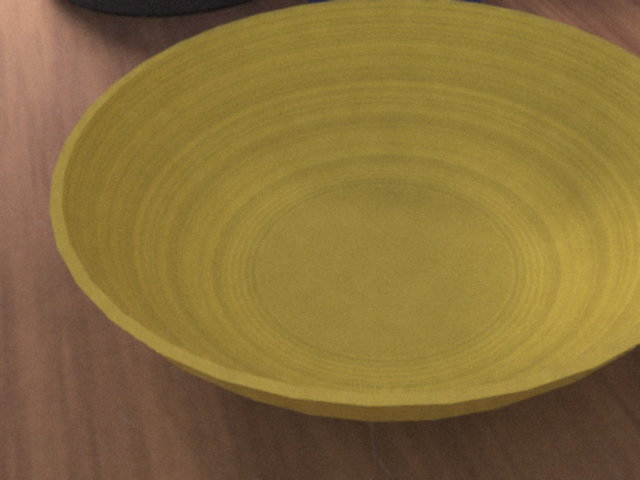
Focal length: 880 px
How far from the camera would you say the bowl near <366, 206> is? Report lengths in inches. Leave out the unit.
10.9
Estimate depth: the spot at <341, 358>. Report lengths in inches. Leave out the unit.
9.0
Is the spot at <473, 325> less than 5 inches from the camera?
no
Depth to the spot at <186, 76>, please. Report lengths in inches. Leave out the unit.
10.9
